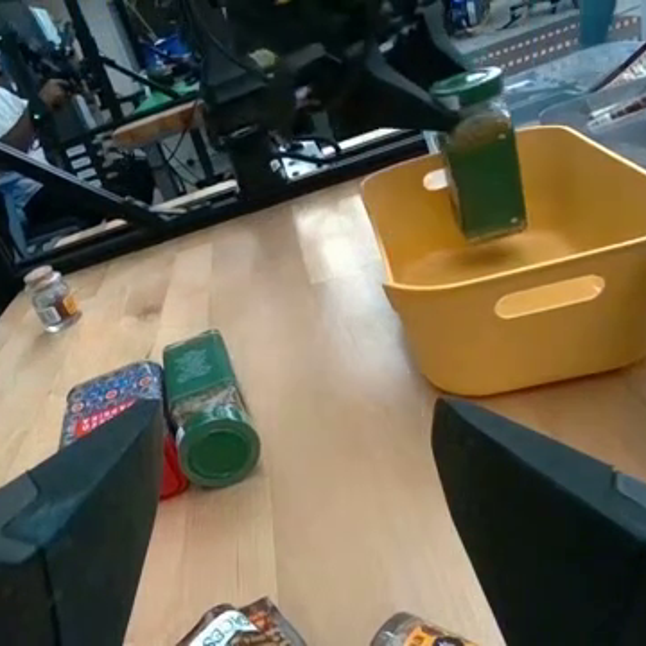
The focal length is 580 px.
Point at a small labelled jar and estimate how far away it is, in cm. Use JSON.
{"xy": [47, 288], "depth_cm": 60.8}
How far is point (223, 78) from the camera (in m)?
0.63
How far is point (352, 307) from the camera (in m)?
0.45
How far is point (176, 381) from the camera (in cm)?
35.4
